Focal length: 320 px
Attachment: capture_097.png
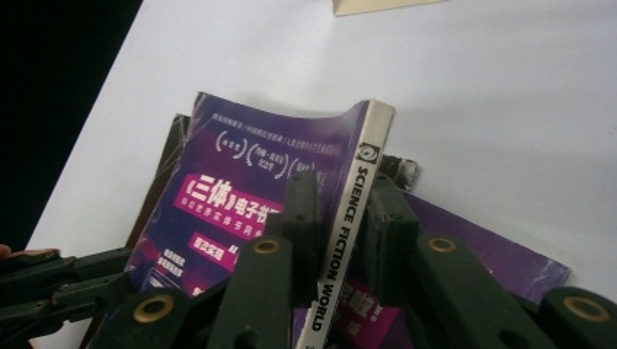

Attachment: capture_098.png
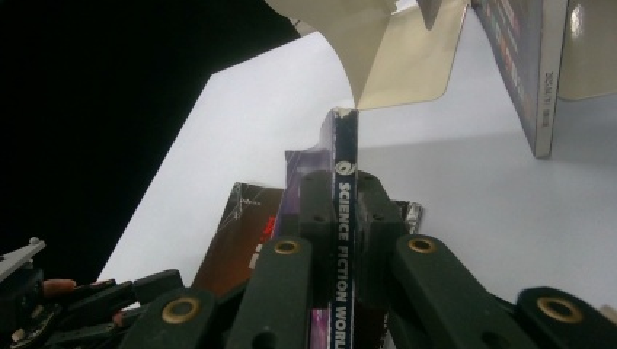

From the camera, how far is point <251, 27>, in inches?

The camera is 59.4 inches from point <251, 27>.

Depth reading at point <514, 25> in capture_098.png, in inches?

Close to 6.7 inches.

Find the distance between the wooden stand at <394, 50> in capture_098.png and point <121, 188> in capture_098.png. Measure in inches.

Somewhere around 47.6 inches.

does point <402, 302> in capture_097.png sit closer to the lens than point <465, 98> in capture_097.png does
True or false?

True.

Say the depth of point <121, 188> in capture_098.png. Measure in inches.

Close to 47.5 inches.

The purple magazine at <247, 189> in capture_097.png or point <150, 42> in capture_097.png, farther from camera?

Looks like point <150, 42> in capture_097.png.

